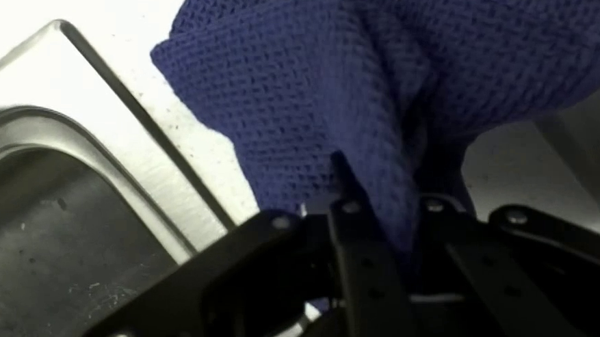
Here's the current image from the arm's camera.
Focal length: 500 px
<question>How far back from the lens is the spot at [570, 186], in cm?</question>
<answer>25.1 cm</answer>
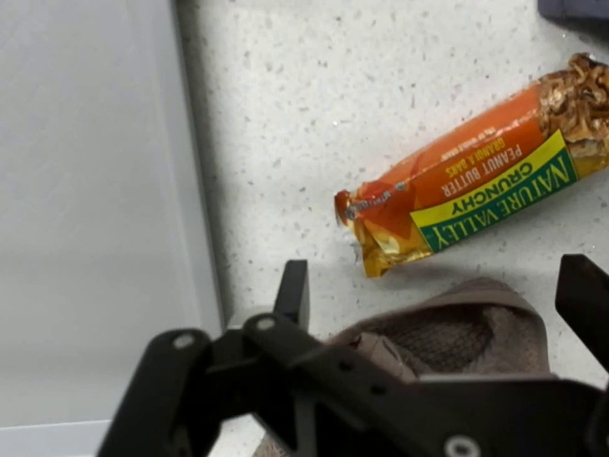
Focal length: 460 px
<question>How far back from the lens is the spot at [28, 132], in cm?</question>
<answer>19.5 cm</answer>
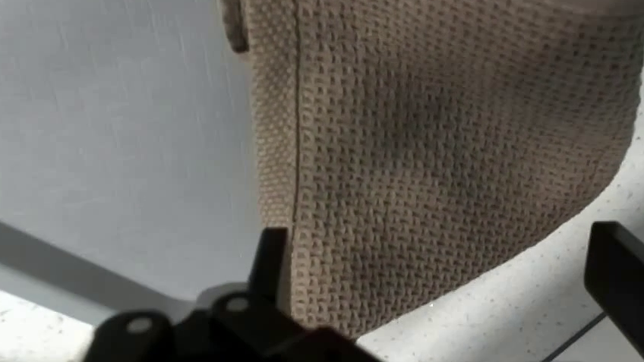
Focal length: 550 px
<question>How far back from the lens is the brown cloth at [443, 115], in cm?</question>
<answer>21.9 cm</answer>
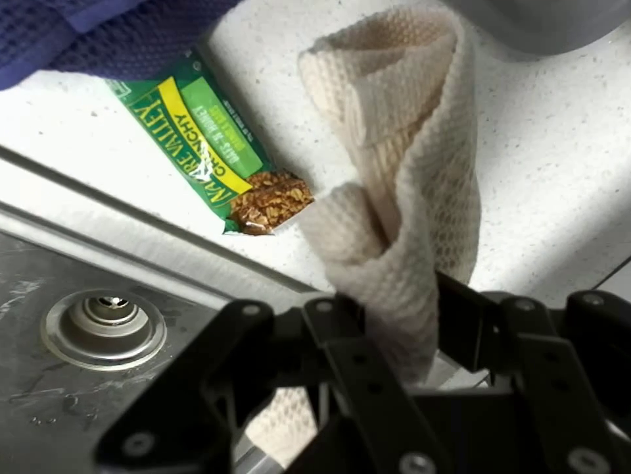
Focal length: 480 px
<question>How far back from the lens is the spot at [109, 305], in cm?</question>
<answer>50.3 cm</answer>
